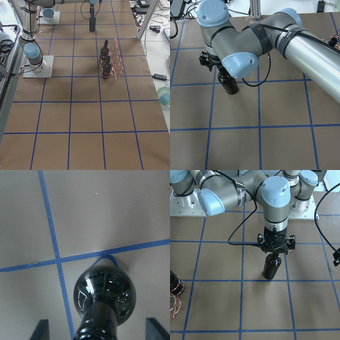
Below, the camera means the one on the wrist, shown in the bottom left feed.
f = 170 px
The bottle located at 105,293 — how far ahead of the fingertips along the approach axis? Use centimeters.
~1.0 centimeters.
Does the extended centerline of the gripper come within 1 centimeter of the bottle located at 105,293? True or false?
False.
